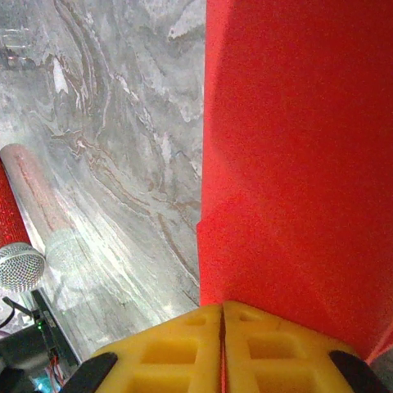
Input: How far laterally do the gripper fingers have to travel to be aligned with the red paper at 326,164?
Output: right by 1.8 cm
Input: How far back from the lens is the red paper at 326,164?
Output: around 5.6 cm
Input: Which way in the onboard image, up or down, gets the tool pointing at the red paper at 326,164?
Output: up
